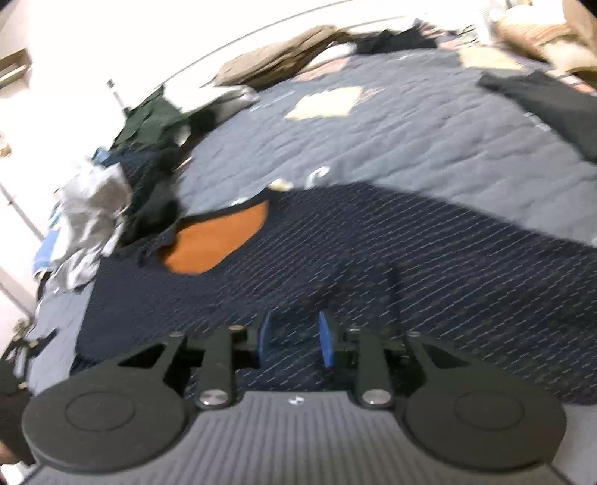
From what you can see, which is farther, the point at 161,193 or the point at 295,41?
the point at 295,41

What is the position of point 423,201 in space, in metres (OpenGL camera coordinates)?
(0.122, 0.047, -0.244)

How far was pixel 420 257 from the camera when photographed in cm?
20.7

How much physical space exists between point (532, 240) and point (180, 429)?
0.248 m

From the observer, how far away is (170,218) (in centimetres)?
46.5

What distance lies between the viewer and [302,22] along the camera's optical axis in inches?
43.29

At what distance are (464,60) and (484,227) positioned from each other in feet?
2.244

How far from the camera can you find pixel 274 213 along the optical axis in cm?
34.1

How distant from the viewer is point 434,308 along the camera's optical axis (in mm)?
170

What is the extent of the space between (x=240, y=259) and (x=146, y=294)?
0.143m

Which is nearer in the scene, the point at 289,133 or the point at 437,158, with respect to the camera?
the point at 437,158

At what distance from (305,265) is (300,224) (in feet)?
0.202

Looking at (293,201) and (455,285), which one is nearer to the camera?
(455,285)

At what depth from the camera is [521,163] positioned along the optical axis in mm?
236

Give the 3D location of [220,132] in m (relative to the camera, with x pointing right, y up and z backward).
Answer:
(-0.243, 0.381, -0.818)

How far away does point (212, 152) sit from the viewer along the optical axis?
27.31 inches

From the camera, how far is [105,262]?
385mm
